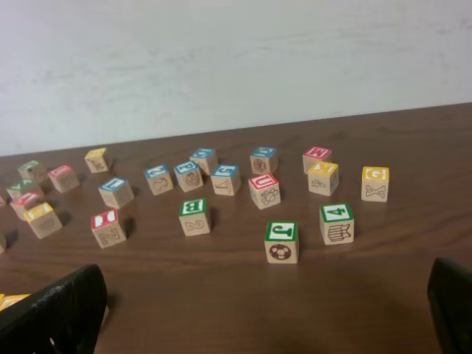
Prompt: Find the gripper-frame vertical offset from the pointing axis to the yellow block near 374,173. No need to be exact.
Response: down: 8 cm

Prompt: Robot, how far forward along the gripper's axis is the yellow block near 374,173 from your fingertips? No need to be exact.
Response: 27 cm

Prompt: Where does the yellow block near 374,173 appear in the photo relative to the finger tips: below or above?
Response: above

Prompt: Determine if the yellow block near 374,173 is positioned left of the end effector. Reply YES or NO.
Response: NO

